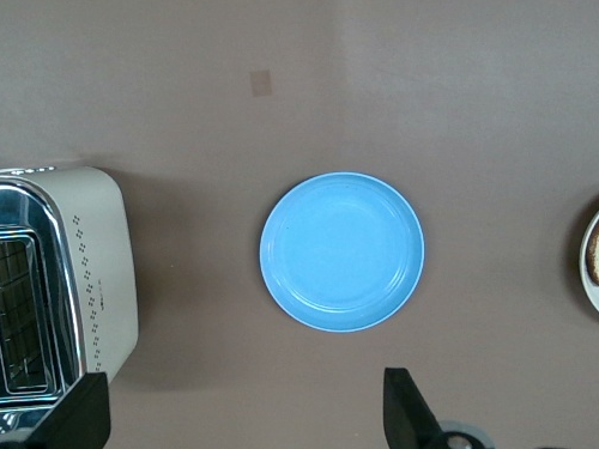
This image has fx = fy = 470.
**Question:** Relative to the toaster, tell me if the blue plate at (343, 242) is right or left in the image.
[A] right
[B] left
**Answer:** [A] right

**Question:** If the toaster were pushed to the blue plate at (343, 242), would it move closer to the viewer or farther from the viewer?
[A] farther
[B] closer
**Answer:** [A] farther

